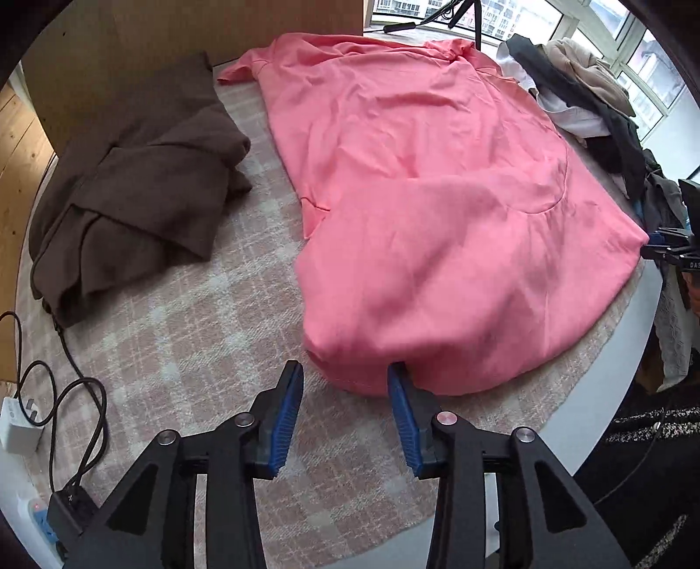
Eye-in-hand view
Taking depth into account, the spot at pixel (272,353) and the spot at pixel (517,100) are 474 mm apart.
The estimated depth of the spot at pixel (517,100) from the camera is 271 mm.
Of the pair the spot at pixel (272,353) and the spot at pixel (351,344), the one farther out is the spot at pixel (272,353).
